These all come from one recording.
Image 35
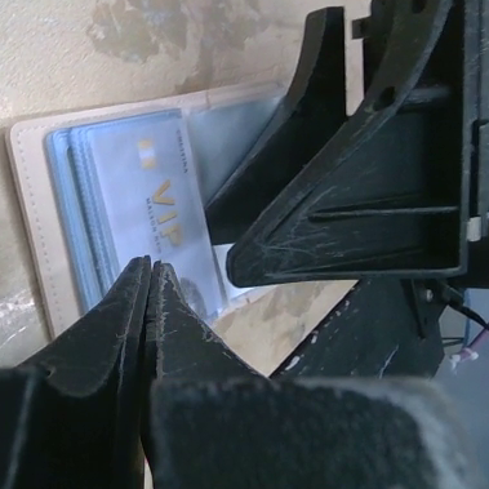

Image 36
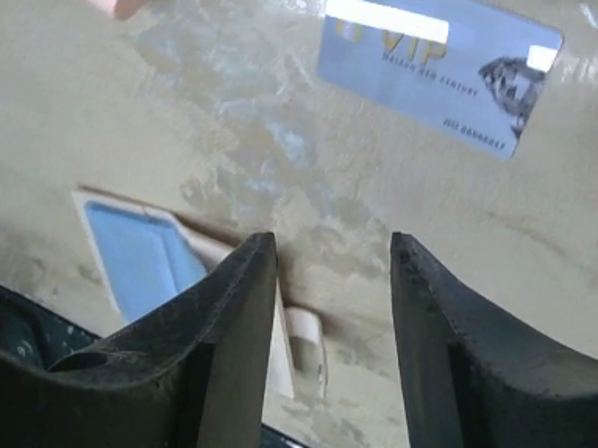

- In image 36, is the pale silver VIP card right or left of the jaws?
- Right.
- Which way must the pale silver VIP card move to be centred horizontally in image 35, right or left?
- Right.
